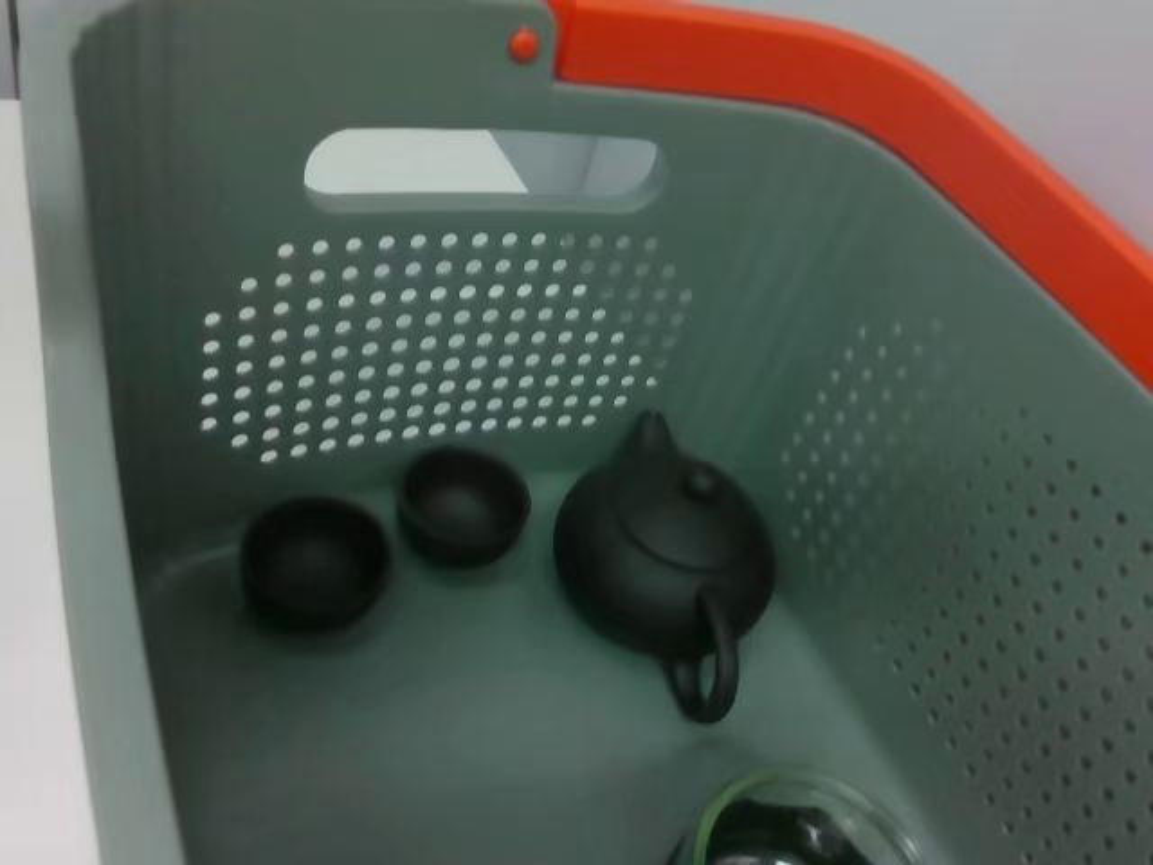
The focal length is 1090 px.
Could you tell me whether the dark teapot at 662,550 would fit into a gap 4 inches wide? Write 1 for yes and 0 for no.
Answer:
1
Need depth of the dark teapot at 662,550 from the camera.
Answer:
Depth: 37.6 centimeters.
